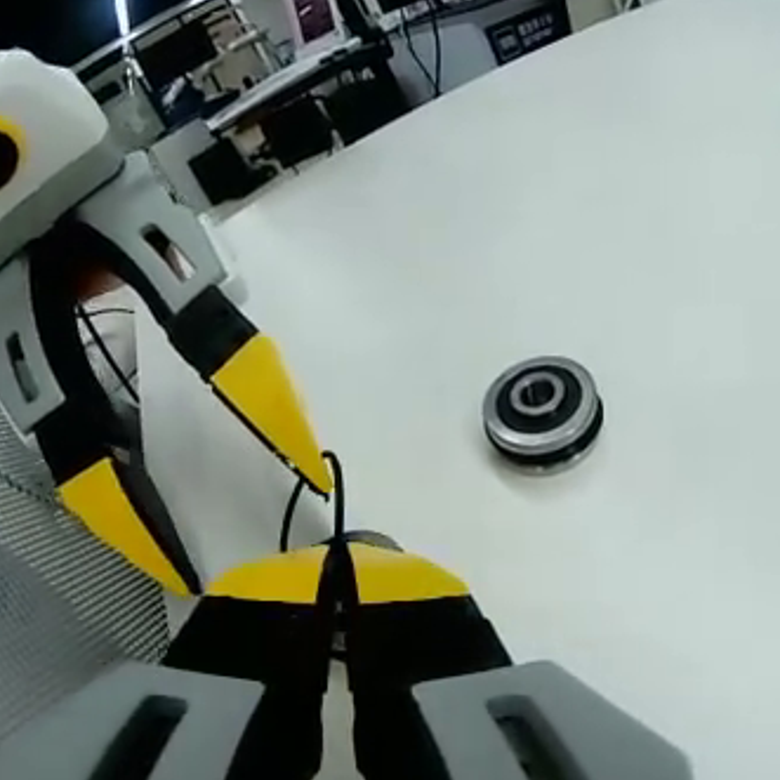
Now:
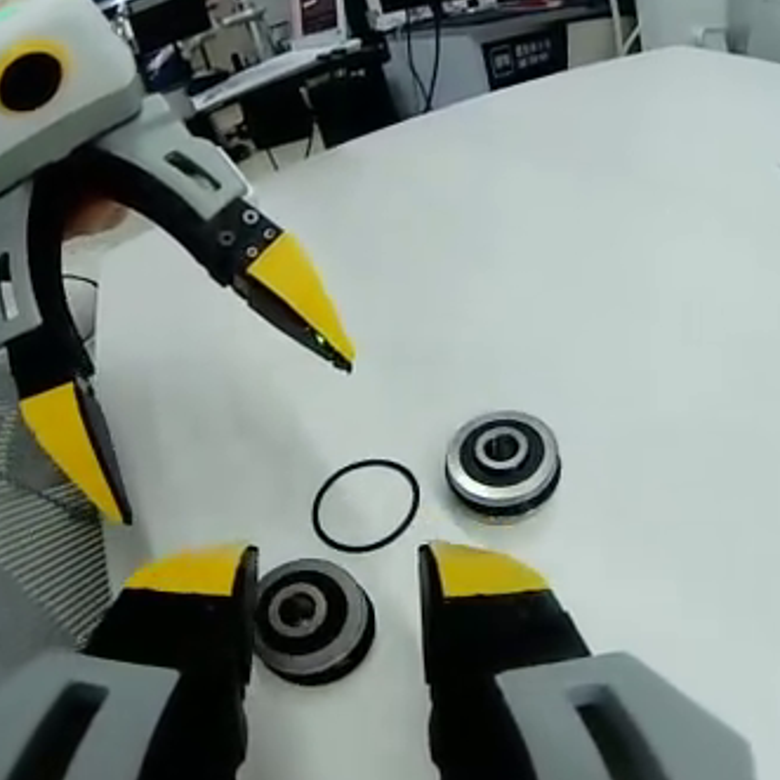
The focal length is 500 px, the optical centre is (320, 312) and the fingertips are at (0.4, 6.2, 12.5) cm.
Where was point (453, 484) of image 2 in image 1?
[492, 437]
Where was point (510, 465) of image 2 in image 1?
[548, 409]
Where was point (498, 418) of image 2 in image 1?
[531, 365]
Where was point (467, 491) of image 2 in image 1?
[507, 442]
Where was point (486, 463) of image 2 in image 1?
[524, 411]
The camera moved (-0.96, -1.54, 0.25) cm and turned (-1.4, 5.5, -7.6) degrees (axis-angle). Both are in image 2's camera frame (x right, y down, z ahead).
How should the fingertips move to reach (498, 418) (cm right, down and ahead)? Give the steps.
Same point in image 1: (531, 365)
Lens distortion: small
Without the rotation = (531, 365) rotated by (1.4, -5.5, 7.6) degrees = (469, 374)
Shift in y = 374 - 418 = -44 px
Pixels from centre = 374 - 312 = 62 px
Depth = (focal length * move down - pixels from centre * move ahead) / shift = (500 * (-1.54) - 62 * 0.25) / (-44) = (-770 - 15.5) / (-44) = -785.5 / (-44) = 17.9 cm
Right of the camera ≈ 6.8 cm
Down from the camera ≈ 4.0 cm
Offset = (right, down, depth) - fingertips = (6.8, 4.0, 17.9) - (0.4, 6.2, 12.5) = (6.4, -2.2, 5.4) cm
Between the fingers? no
